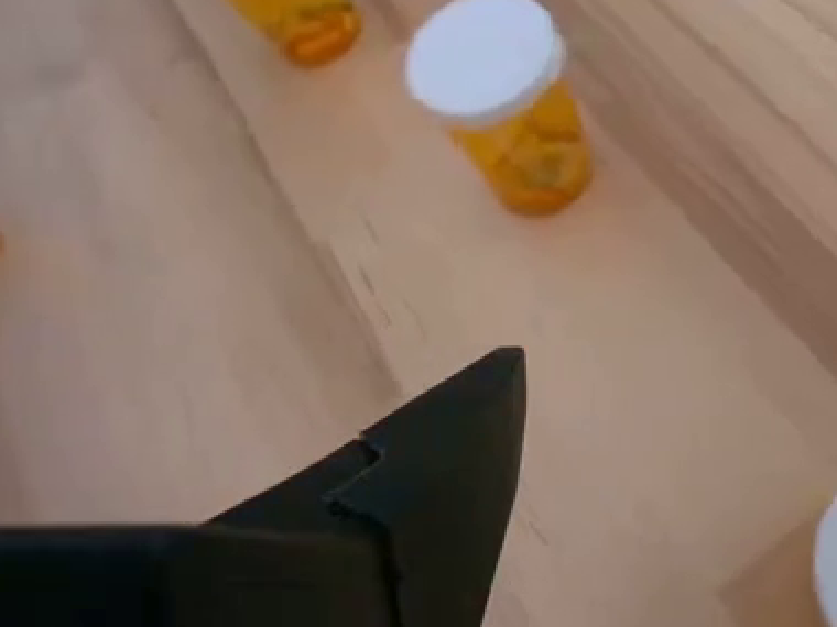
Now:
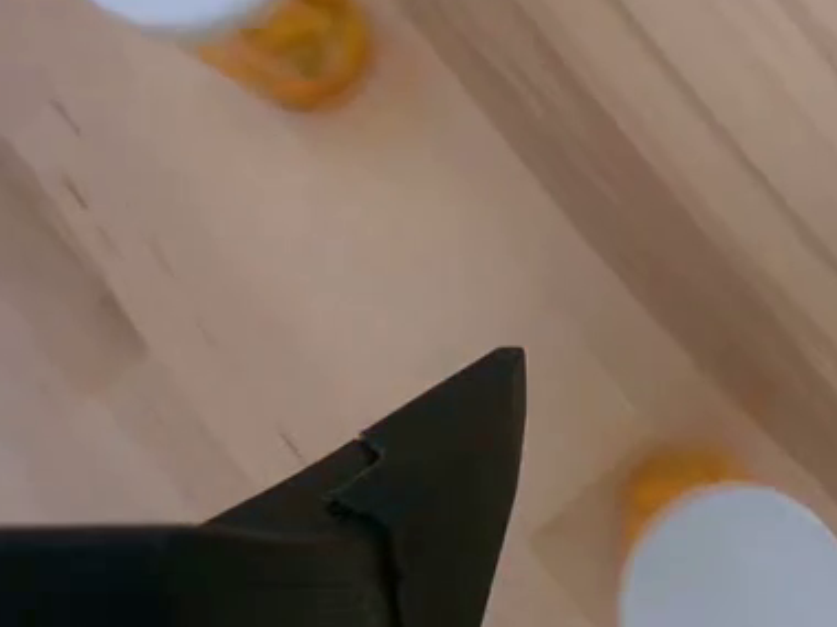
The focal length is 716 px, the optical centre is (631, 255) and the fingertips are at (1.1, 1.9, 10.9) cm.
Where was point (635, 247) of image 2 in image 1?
[820, 323]
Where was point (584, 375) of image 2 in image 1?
[772, 437]
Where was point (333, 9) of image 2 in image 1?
[569, 130]
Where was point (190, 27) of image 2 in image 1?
[468, 114]
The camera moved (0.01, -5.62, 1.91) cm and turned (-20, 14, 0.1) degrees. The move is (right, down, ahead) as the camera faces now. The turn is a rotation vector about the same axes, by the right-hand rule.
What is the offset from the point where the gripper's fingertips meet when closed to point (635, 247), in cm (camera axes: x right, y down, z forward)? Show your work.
In image 1: (820, 323)
Lens distortion: small
Corrected for the turn = (820, 323) rotated by (20, -14, -0.1) degrees = (642, 69)
Disparity in y = 69 - 247 = -178 px
Pixels from centre = 69 - 255 = -186 px
Depth = (focal length * move down - pixels from centre * move ahead) / disparity = (716 * (-5.62) - (-186) * 1.91) / (-178) = (-4023.92 - (-355.26)) / (-178) = -3668.66 / (-178) = 20.6 cm
Right of the camera = (x - centre x) * depth / focal length = (635 - 631) * 20.6 / 716 = 0.1 cm
Down from the camera = (y - centre y) * depth / focal length = (247 - 255) * 20.6 / 716 = -0.2 cm
Offset = (right, down, depth) - fingertips = (0.1, -0.2, 20.6) - (1.1, 1.9, 10.9) = (-1.0, -2.1, 9.7) cm
Between the fingers? no
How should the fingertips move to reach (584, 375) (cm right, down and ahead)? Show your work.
In image 1: (772, 437)
Lens distortion: small
Corrected for the turn = (772, 437) rotated by (20, -14, -0.1) degrees = (592, 181)
Disparity in y = 181 - 375 = -194 px
Pixels from centre = 181 - 255 = -74 px
Depth = (focal length * move down - pixels from centre * move ahead) / disparity = (716 * (-5.62) - (-74) * 1.91) / (-194) = (-4023.92 - (-141.34)) / (-194) = -3882.58 / (-194) = 20.0 cm
Right of the camera = (x - centre x) * depth / focal length = (584 - 631) * 20.0 / 716 = -1.3 cm
Down from the camera = (y - centre y) * depth / focal length = (375 - 255) * 20.0 / 716 = 3.4 cm
Offset = (right, down, depth) - fingertips = (-1.3, 3.4, 20.0) - (1.1, 1.9, 10.9) = (-2.4, 1.5, 9.1) cm
Between the fingers? no
